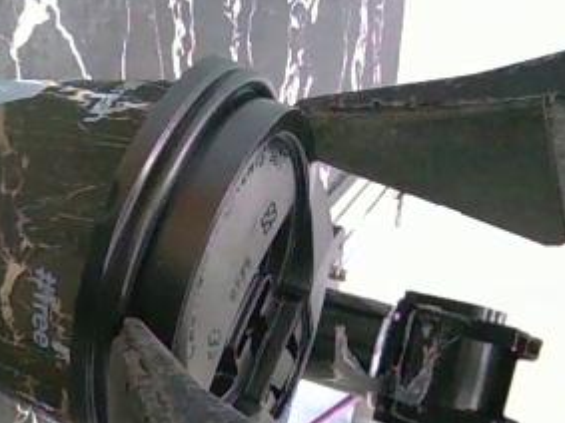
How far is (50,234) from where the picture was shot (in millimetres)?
153

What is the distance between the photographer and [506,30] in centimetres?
75.5

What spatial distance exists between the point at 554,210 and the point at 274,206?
0.058 m

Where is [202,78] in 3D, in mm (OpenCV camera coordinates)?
(-15, -25, 164)

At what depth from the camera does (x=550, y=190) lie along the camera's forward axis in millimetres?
195

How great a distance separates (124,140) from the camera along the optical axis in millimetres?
158

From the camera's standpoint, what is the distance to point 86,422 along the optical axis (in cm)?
15.4

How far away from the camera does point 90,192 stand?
15.3 centimetres

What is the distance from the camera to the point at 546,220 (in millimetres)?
204

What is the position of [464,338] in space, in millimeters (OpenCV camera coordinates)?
(98, 72, 531)

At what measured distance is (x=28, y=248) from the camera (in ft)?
0.505

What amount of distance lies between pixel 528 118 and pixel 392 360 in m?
0.393

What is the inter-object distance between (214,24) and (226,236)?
9.78 inches

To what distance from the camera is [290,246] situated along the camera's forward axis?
8.02 inches

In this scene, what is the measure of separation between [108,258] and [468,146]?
0.261 ft

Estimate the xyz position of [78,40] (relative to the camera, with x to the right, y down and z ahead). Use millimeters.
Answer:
(-68, -58, 288)
